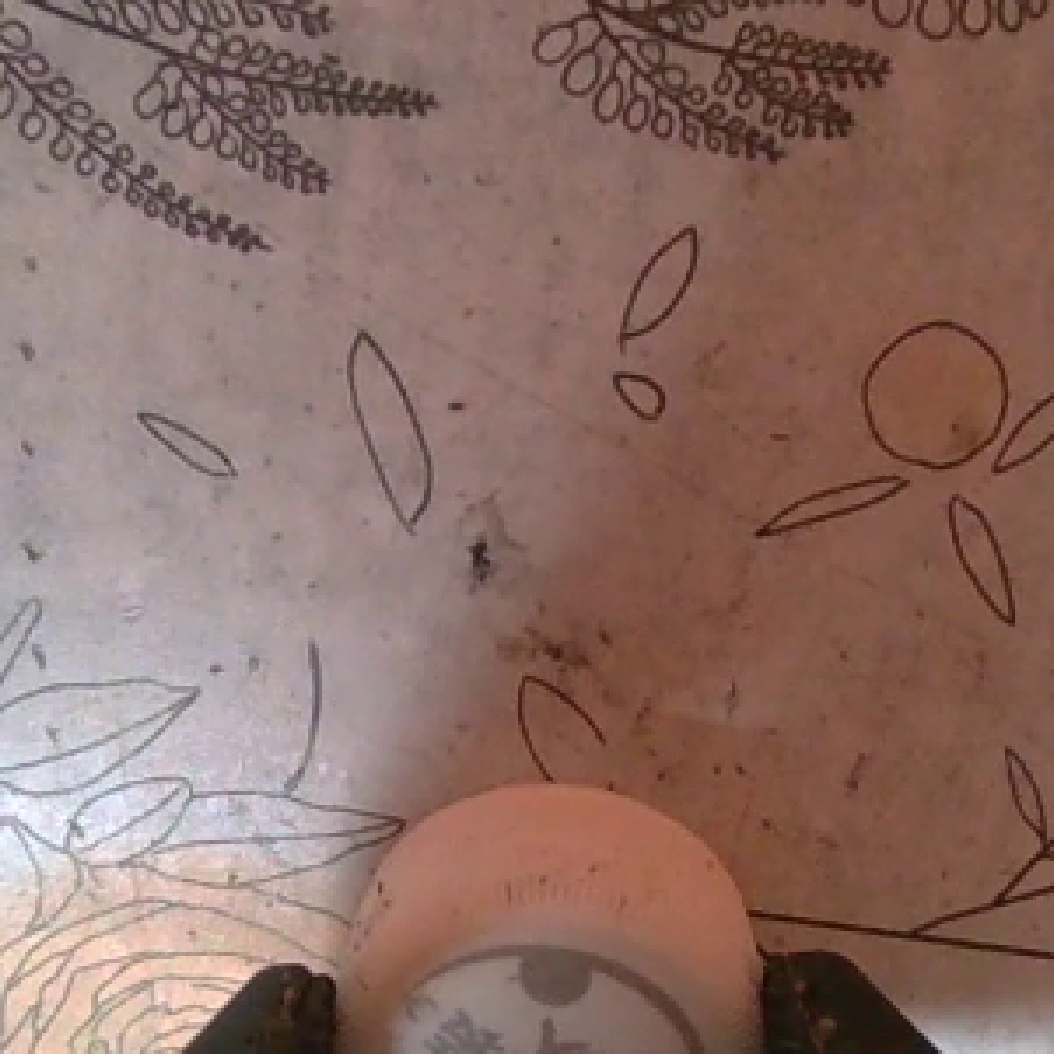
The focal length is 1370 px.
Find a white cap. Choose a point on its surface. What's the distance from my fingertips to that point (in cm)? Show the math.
Where the fingertips would meet: pixel (552, 1026), depth ≈ 9.6 cm
White cap: pixel (551, 1048), depth ≈ 8.9 cm
Ahead = object depth - fingertip depth = 8.9 - 9.6 = -0.7 cm
Right of the fingertips ≈ 0.0 cm
Down from the fingertips ≈ -0.1 cm
Straight-line distance = sqrt(ahead^2 + right^2 + down^2) = sqrt((-0.7)^2 + 0.0^2 + (-0.1)^2) = 0.7 cm
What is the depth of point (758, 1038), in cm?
9.2
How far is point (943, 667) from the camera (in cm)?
9.1
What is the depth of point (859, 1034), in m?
0.08
